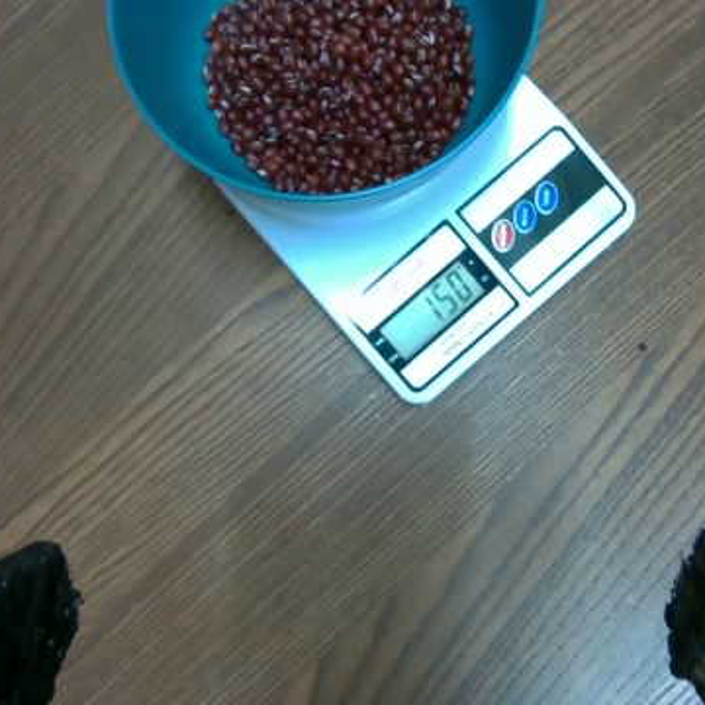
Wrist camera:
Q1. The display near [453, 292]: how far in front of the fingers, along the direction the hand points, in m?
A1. About 0.225 meters

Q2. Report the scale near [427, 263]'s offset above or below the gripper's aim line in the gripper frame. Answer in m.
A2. Down 0.026 meters

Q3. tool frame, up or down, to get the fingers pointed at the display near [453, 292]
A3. Down

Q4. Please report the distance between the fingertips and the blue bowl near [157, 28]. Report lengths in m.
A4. About 0.262 meters

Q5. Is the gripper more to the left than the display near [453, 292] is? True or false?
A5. True

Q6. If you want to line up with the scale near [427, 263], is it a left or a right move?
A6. Right

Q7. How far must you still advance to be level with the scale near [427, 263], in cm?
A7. About 23.1 centimeters

